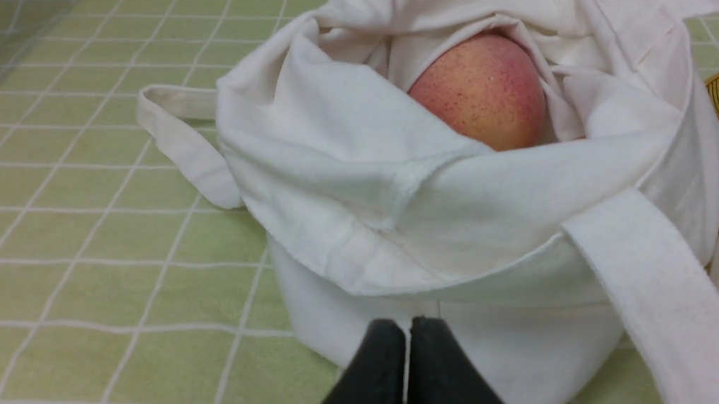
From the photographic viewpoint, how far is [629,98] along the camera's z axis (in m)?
0.233

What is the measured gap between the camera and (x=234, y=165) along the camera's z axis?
0.794 feet

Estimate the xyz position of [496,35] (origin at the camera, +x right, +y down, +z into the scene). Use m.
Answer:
(0.071, -0.086, 0.326)

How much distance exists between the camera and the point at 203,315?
29.7cm

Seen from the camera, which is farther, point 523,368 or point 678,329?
point 523,368

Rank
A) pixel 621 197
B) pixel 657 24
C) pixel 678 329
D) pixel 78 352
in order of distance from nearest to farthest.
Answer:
1. pixel 678 329
2. pixel 621 197
3. pixel 657 24
4. pixel 78 352

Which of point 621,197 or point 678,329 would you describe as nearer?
point 678,329

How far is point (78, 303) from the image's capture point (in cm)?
30.8

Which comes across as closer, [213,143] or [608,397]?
[608,397]

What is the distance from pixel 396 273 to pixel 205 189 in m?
0.183

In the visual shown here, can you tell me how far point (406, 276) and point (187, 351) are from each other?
0.123 metres

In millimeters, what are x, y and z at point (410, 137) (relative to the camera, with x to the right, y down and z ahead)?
(16, -20, 202)

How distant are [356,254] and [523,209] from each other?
0.058 metres

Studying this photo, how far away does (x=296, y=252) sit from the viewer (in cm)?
22.7

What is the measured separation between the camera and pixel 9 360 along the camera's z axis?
0.287 meters

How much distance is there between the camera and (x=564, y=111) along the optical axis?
0.319 m

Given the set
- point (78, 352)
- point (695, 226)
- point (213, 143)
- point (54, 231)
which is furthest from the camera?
point (213, 143)

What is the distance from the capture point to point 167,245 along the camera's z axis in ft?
1.096

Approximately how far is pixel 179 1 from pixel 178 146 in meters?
0.233

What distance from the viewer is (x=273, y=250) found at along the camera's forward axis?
0.268 m

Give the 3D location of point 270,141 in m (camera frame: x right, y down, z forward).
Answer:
(-0.031, -0.022, 0.228)

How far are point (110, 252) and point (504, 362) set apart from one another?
21.1 cm
